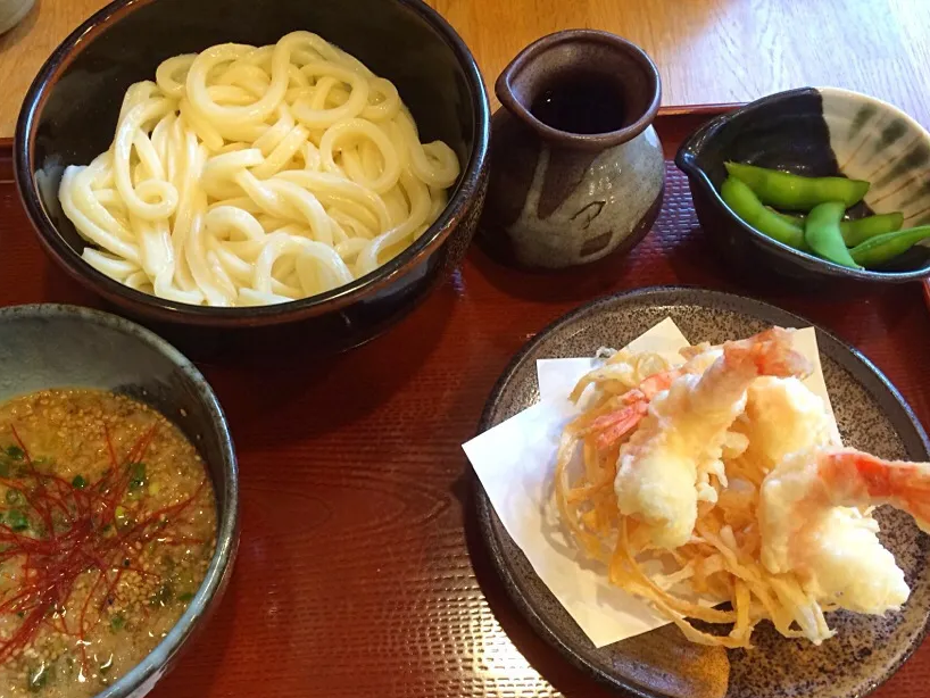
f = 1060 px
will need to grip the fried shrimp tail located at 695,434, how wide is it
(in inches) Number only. 1.1
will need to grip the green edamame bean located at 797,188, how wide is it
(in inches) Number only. 0.6
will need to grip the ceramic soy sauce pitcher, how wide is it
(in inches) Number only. 2.7
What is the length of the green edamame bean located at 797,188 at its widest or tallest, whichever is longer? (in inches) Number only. 2.3
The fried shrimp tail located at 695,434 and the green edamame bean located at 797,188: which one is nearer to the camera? fried shrimp tail
